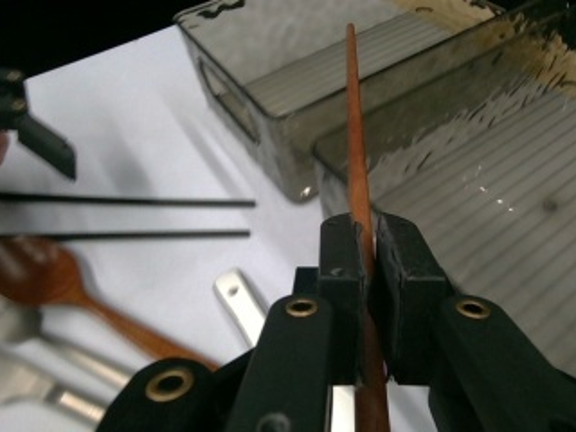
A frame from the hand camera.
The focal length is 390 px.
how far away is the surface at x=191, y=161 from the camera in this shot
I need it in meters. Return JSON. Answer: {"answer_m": 0.314}
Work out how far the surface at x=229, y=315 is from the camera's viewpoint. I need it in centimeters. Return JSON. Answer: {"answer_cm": 22.9}
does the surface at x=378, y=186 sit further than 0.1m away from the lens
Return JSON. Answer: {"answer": true}
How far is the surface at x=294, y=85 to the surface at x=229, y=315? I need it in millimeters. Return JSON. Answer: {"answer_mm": 216}
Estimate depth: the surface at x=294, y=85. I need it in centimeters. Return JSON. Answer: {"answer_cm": 35.0}
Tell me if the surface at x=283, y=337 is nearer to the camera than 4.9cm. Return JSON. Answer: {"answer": false}
